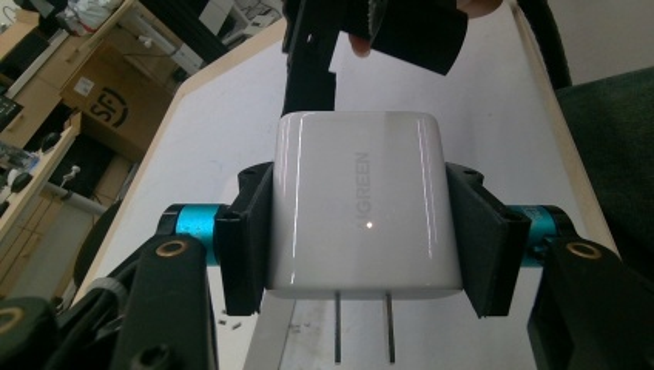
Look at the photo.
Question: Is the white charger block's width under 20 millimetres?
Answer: no

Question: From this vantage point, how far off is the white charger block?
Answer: roughly 88 millimetres

